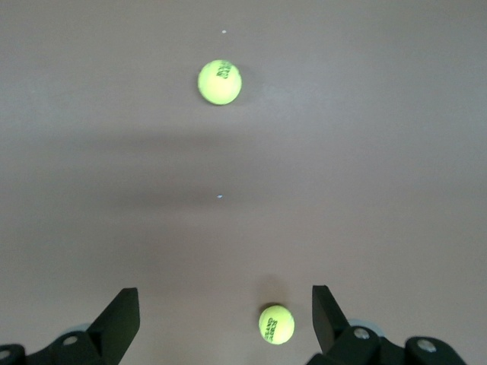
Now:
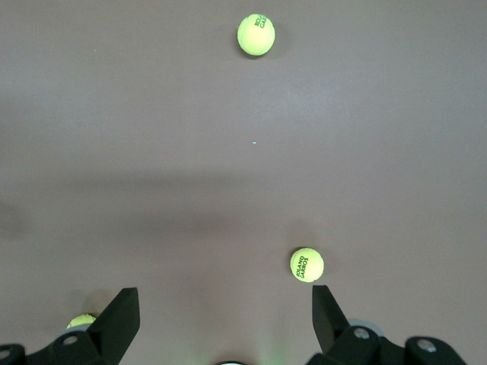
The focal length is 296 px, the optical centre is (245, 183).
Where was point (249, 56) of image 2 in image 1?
[212, 104]
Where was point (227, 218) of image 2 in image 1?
[192, 275]
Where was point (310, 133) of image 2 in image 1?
[281, 186]
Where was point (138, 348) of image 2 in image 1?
out of view
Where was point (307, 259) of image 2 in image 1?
[276, 322]
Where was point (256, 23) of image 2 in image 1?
[218, 74]
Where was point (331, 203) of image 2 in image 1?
[303, 258]
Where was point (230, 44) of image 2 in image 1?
[190, 92]
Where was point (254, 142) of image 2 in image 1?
[220, 195]
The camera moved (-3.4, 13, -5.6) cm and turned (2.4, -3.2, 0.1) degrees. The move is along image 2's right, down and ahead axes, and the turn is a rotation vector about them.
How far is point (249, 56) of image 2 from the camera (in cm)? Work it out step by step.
Same point in image 1: (212, 104)
Lens distortion: small
Without the rotation = (212, 104) rotated by (-2.4, 3.2, -0.1) degrees = (229, 118)
Shift in y = 118 − 56 = 62 px
Pixels from centre = 118 − 183 = -65 px
Depth = (focal length × move down − pixels from centre × move ahead) ÷ shift = (296 × 13 − (-65) × (-5.6)) ÷ 62 = (3848 − 364) ÷ 62 = 3484 ÷ 62 = 56.2 cm
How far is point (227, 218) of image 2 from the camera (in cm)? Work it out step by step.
Same point in image 1: (192, 275)
Lens distortion: small
Without the rotation = (192, 275) rotated by (-2.4, 3.2, -0.1) degrees = (208, 288)
Shift in y = 288 − 218 = 70 px
Pixels from centre = 288 − 183 = 105 px
Depth = (focal length × move down − pixels from centre × move ahead) ÷ shift = (296 × 13 − 105 × (-5.6)) ÷ 70 = (3848 − (-588)) ÷ 70 = 4436 ÷ 70 = 63.4 cm
